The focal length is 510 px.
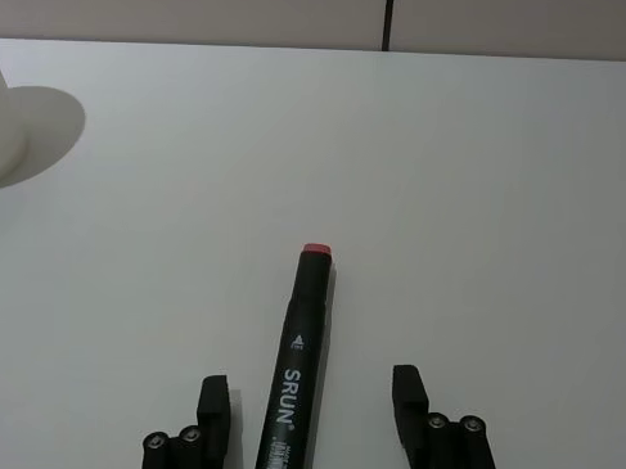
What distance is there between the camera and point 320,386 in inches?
7.67

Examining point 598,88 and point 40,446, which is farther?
point 598,88

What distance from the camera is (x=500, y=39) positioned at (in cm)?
31.6

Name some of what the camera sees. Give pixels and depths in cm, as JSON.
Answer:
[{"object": "white table", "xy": [534, 193], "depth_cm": 24.6}]

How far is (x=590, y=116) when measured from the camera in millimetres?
271

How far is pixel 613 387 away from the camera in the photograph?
0.631 ft

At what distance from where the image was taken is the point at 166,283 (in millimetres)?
226

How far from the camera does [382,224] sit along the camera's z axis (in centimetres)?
23.9

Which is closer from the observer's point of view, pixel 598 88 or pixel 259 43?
pixel 598 88

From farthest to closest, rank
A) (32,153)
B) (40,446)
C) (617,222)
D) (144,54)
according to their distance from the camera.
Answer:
(144,54)
(32,153)
(617,222)
(40,446)

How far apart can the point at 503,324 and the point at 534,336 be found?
0.041 feet

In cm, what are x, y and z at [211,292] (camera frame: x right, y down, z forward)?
(-4.5, 2.6, 22.2)

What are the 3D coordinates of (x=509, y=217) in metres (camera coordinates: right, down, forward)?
(0.092, -0.008, 0.239)

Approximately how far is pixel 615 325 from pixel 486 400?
6.5 centimetres

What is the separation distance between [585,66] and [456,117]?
8.6cm

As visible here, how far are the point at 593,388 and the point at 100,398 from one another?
19.0 cm

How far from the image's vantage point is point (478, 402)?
0.19 m

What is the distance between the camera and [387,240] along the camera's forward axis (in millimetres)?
234
